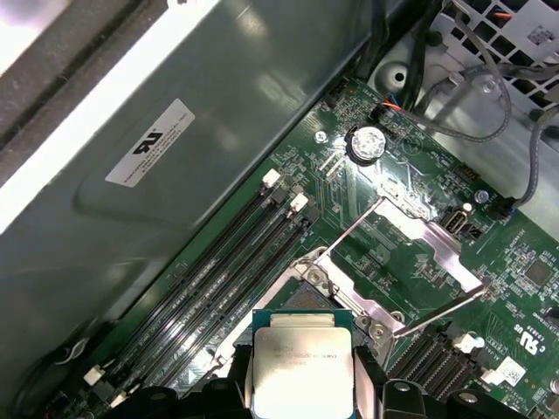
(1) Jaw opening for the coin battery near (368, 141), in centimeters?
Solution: 2.4
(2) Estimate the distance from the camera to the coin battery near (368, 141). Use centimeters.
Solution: 20.2
